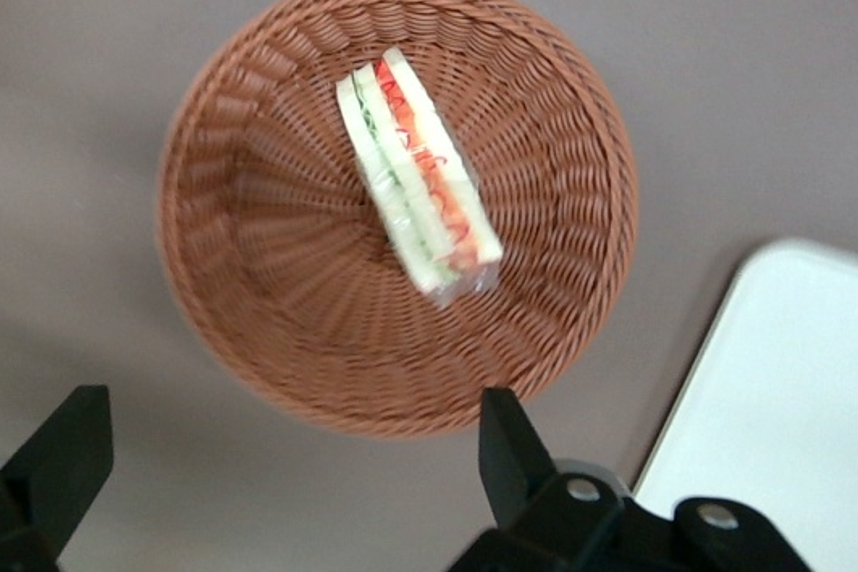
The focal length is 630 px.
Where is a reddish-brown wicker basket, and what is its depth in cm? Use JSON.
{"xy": [286, 277], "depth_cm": 43.8}
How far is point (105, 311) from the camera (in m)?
0.46
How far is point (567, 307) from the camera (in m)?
0.40
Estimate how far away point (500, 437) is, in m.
0.12
